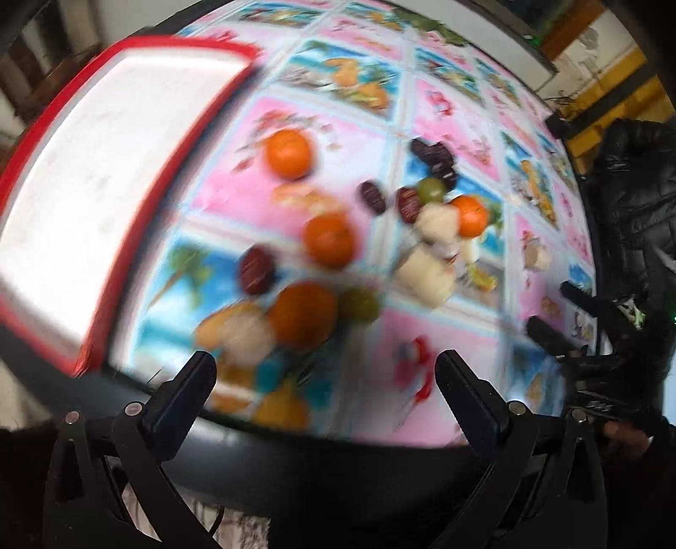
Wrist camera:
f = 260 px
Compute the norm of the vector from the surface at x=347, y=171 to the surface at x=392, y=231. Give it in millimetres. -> That's roughly 58 mm.
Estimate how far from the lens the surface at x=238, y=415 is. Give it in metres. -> About 0.135 m.
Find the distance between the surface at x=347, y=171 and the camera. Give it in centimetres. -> Looks like 18.9 cm.
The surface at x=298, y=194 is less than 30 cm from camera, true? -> yes
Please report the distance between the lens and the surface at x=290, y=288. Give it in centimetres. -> Estimated at 13.5 cm.
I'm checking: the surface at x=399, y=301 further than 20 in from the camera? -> no
